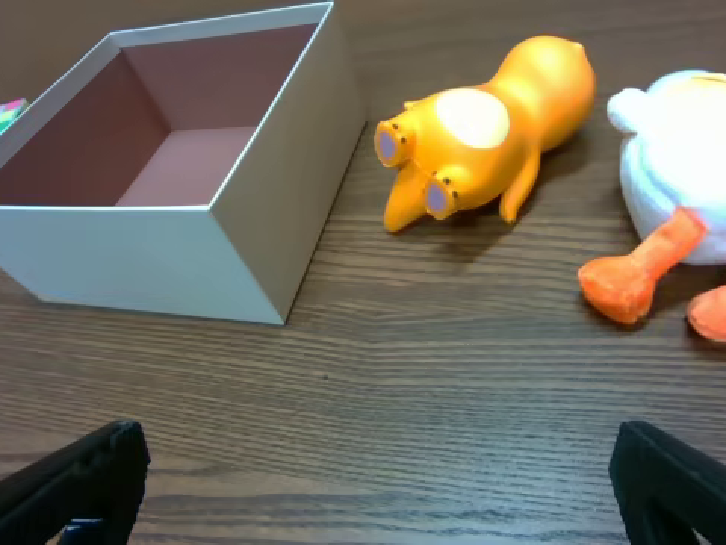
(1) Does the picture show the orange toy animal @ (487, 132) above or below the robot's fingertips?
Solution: above
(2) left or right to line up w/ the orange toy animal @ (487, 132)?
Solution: right
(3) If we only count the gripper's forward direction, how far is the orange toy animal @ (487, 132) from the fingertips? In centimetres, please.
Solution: 18.1
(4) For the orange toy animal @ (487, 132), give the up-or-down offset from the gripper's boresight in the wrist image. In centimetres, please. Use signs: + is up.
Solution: 3.2
